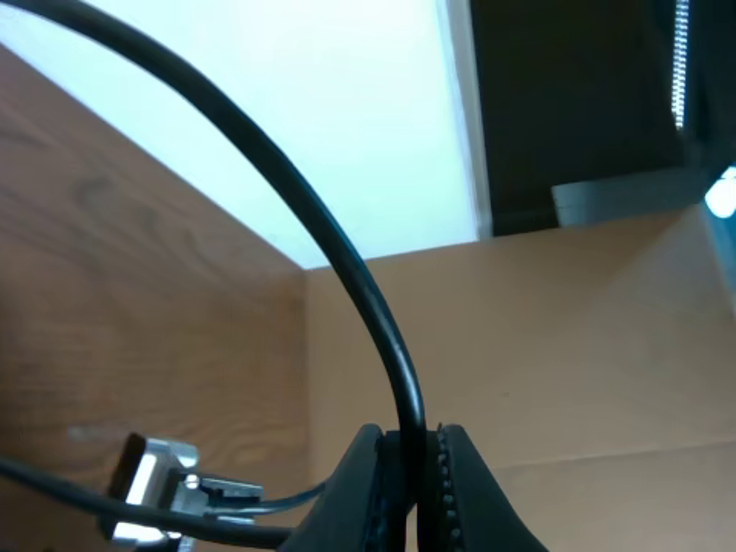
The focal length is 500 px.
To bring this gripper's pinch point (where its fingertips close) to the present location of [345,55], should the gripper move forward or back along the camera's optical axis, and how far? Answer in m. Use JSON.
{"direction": "forward", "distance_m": 0.369}

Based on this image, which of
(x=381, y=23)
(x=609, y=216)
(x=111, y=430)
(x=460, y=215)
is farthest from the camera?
(x=609, y=216)

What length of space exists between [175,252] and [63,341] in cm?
19.6

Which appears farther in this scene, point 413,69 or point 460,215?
point 460,215

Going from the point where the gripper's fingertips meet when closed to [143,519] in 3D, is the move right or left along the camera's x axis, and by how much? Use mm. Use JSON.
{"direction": "left", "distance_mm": 93}

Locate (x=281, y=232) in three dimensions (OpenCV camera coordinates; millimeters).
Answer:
(-142, -73, 851)

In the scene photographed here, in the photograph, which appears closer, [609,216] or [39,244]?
[39,244]

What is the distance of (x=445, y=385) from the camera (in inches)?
34.95

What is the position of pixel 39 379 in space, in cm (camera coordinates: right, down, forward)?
(-26.0, 8.2, 41.9)

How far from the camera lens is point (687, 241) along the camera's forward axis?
84.0cm

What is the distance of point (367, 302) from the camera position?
86 mm

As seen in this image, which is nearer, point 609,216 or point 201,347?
point 201,347

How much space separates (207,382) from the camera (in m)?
0.65

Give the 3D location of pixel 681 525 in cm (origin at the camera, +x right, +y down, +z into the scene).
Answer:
(50.2, 40.0, 74.7)

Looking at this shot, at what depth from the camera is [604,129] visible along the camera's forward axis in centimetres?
72.3

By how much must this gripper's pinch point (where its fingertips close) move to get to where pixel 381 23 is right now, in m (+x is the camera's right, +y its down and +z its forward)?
(0.004, -0.251, 0.334)

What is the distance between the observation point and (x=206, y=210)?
702mm

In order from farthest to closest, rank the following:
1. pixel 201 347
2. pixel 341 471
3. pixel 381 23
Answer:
pixel 201 347
pixel 381 23
pixel 341 471

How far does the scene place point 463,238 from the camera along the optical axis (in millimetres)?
934

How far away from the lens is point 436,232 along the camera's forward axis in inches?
35.39

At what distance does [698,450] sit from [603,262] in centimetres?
34.6

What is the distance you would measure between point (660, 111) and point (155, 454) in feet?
2.52

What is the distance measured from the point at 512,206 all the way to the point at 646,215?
25.1 cm

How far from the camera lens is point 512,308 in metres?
0.89

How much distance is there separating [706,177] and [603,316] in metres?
0.33

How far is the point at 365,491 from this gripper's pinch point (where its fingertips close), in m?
0.03

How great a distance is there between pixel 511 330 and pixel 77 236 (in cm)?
67.5
